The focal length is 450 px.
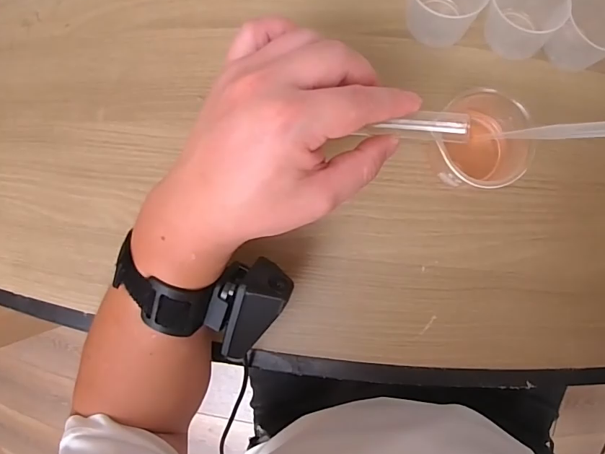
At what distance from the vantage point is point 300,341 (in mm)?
316

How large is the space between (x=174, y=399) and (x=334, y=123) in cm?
21.1

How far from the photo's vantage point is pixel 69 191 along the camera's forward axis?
0.342 meters

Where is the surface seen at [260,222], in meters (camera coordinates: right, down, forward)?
(-0.021, -0.002, 0.218)

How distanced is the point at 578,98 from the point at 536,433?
366 millimetres

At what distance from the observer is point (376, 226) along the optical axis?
1.006ft

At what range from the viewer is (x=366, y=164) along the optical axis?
22.3 cm

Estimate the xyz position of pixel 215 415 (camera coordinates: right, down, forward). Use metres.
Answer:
(-0.250, 0.500, 1.103)

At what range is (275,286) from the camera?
25.0cm

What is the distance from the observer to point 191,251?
223 mm

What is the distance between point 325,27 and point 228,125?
160 mm

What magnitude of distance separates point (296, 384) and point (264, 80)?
374 millimetres

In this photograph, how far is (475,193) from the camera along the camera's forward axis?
11.69 inches

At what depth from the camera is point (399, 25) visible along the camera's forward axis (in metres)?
0.299

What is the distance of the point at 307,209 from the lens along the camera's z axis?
0.713 ft

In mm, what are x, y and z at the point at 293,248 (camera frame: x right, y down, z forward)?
(-7, 15, 315)
